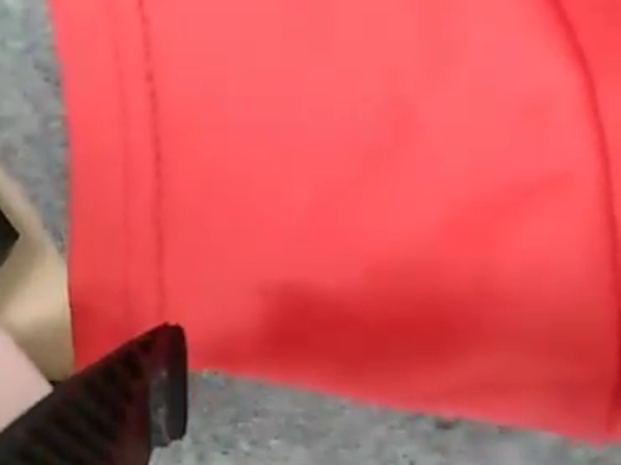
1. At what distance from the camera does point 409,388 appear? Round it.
16 centimetres
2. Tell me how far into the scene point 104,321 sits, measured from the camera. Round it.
16 centimetres
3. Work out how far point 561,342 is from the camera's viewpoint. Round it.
15 centimetres
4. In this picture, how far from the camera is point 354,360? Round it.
16 centimetres
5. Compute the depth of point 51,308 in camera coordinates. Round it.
16 centimetres
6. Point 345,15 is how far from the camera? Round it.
13 centimetres
